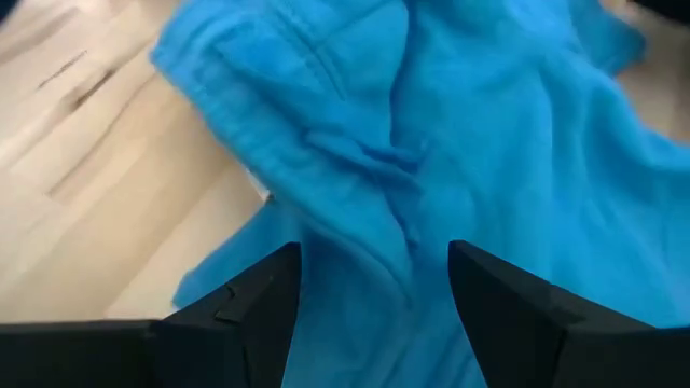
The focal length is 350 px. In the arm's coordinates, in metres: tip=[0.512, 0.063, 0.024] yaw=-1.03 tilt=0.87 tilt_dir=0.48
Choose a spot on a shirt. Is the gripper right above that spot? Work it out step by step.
Shirt: pixel (367, 216)
Spot straight below the gripper: (379, 258)
Gap right in the picture ≈ -0.005 m
Gap up in the picture ≈ 0.010 m
Picture right, in the arm's axes = (cos(yaw), sin(yaw)) = (cos(-1.03), sin(-1.03)) = (0.515, -0.857)
Picture up, in the arm's axes = (-sin(yaw), cos(yaw)) = (0.857, 0.515)
Move = gap right × picture right + gap up × picture up = -0.005 × (0.515, -0.857) + 0.010 × (0.857, 0.515) = (0.006, 0.009) m
New position = tip + move = (0.512, 0.063) + (0.006, 0.009) = (0.518, 0.072) m
Length of the move = √(0.006² + 0.009²) = 0.011 m
Lined up (within 0.02 m)? 0.011 < 0.02, so yes
